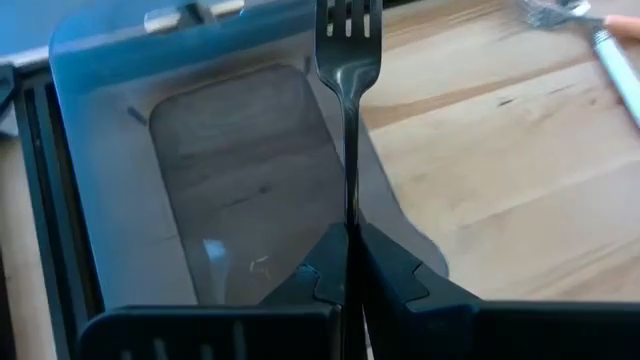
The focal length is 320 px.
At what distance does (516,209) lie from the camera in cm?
23.5

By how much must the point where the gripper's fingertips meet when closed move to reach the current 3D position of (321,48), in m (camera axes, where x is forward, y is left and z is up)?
(0.011, 0.010, 0.069)

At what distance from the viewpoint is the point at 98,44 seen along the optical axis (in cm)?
22.1

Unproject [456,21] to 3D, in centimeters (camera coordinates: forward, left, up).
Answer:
(27.1, -11.3, 13.6)

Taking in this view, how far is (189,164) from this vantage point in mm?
230

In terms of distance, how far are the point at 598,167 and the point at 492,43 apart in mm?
128

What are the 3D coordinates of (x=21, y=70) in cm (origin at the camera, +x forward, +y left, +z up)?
(21.8, 20.4, 7.6)

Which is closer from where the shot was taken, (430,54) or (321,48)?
(321,48)

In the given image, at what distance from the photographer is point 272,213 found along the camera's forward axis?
8.84 inches

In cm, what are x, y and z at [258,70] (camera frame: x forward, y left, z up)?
(24.9, 4.9, 8.7)

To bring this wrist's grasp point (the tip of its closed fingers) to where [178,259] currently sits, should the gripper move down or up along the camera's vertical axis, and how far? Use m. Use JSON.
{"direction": "down", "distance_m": 0.032}

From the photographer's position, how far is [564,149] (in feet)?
0.815

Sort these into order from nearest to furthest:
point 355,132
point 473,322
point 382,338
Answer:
point 473,322 < point 382,338 < point 355,132

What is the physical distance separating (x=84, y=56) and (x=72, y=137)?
0.186 ft

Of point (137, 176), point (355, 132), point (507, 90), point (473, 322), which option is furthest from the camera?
point (507, 90)

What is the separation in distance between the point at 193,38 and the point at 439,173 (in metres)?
0.206

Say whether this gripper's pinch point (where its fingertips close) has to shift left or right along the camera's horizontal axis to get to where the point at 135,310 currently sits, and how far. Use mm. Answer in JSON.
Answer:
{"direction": "left", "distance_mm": 30}

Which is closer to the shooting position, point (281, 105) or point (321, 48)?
point (321, 48)

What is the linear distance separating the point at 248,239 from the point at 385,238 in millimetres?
147

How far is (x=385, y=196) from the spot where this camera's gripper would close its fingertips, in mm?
128

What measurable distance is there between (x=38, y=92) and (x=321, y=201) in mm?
206

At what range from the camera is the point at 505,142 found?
0.247m

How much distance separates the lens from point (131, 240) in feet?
0.706

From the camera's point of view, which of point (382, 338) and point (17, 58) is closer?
point (382, 338)

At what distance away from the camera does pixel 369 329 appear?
0.272 feet

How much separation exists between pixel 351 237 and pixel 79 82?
0.242 meters

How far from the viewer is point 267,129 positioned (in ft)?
0.784
